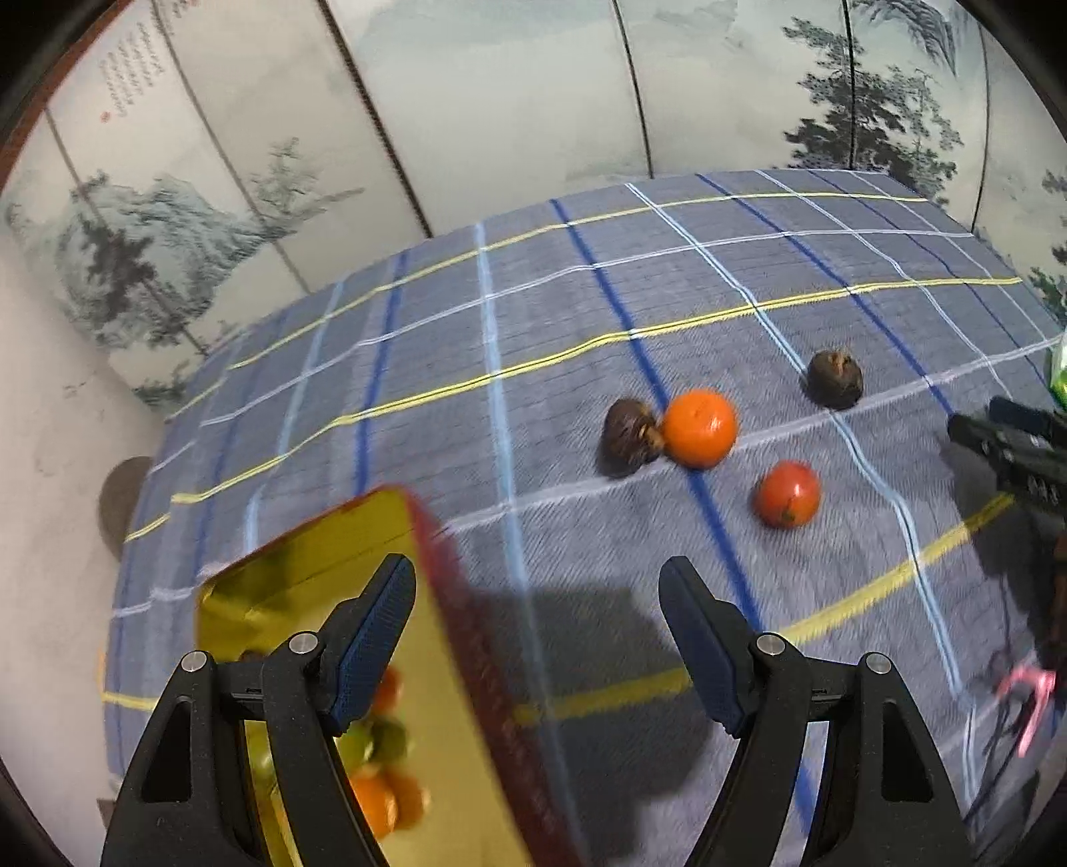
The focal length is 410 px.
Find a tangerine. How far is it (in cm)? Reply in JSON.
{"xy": [701, 426], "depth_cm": 19.1}
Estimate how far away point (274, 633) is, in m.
0.214
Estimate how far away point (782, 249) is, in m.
0.307
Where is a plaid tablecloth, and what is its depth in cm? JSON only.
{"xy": [534, 319], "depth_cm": 32.0}
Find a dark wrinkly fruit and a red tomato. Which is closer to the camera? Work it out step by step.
Dark wrinkly fruit: at (630, 436), depth ≈ 19.5 cm
Red tomato: at (786, 493), depth ≈ 16.3 cm
Compare the depths: 16.3 < 19.5
Closer: red tomato
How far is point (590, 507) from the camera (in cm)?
21.4
